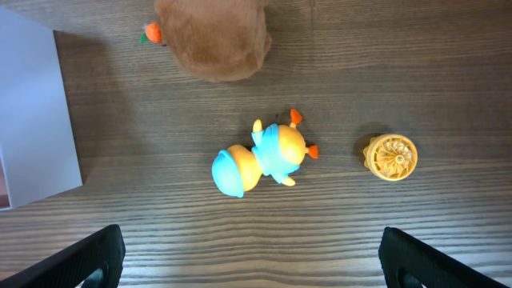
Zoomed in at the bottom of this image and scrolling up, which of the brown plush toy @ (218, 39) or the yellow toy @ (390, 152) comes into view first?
The yellow toy.
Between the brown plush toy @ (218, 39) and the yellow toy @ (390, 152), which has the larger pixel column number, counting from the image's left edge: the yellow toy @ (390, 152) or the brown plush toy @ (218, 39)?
The yellow toy.
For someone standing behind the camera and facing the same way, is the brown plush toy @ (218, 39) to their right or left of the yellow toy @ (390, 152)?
Left.
